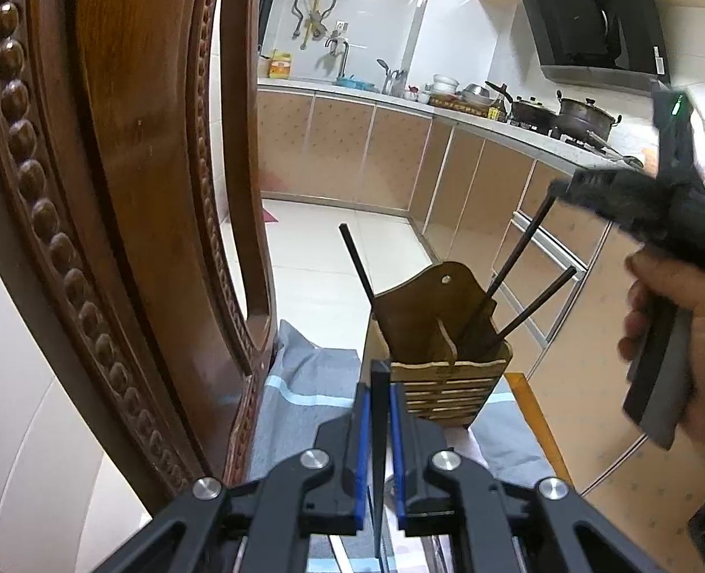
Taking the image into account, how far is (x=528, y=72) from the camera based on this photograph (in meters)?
1.730

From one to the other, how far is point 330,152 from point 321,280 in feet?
3.353

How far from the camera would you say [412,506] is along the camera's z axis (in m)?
0.061

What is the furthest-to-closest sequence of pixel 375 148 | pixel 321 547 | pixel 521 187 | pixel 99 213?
pixel 375 148
pixel 521 187
pixel 321 547
pixel 99 213

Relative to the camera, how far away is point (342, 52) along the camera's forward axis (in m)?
2.128

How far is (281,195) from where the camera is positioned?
223.7 centimetres

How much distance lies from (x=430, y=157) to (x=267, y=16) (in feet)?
5.332

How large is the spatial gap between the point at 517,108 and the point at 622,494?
64.46 inches

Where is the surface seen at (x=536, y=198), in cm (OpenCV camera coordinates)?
(57.7, -28.8, 96.6)

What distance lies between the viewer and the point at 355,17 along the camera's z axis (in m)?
1.980

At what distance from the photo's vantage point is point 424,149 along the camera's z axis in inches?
82.60

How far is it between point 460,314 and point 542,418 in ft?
0.779

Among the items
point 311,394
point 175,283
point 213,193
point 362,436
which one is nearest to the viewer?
point 362,436

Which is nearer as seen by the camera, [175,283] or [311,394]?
[175,283]

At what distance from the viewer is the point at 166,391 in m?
0.161

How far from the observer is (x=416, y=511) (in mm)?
60

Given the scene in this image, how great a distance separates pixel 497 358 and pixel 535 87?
210.5cm

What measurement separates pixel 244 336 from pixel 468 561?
28.0cm

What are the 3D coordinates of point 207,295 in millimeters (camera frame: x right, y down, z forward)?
(-101, 5, 227)

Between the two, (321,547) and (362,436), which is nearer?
(362,436)

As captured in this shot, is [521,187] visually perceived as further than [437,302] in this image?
Yes

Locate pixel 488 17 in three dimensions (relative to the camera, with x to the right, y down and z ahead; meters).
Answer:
(0.887, -1.891, 1.730)

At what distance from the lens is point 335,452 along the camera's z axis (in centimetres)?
8.1
